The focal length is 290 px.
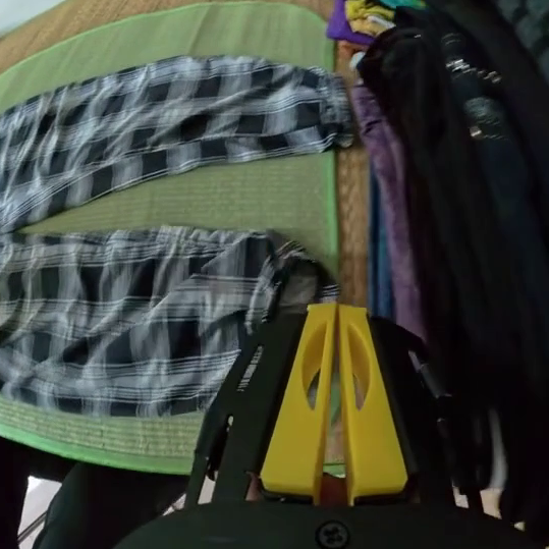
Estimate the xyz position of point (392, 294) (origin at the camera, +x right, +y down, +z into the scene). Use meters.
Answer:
(0.124, 0.020, 0.285)

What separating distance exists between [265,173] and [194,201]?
0.297 ft

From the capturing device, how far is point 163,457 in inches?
10.72

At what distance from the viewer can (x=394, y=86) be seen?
0.756 ft

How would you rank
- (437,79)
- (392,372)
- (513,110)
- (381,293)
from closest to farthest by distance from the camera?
(392,372), (513,110), (437,79), (381,293)

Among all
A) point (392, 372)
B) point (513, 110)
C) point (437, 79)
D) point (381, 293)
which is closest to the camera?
point (392, 372)

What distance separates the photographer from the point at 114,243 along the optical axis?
1.094 ft

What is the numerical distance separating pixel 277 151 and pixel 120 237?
21.6 centimetres

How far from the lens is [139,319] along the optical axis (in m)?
0.31

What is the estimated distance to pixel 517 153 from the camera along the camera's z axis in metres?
0.11

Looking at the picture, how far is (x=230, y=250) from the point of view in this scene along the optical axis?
1.056 feet

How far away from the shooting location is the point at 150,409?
0.28 meters

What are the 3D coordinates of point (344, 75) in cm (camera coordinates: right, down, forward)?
(9.2, -31.1, 38.5)

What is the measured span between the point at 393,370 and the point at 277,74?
16.75 inches

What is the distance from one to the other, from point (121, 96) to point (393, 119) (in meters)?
0.40

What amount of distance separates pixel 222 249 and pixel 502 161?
273 mm

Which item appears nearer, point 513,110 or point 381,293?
point 513,110

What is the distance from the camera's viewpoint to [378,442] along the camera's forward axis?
5.9 centimetres

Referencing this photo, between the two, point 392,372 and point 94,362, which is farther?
point 94,362

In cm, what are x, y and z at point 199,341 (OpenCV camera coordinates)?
(-8.3, 6.9, 30.2)

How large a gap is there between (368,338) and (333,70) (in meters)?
0.46

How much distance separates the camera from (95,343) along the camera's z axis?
1.000 ft

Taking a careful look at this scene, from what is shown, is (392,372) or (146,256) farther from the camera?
(146,256)
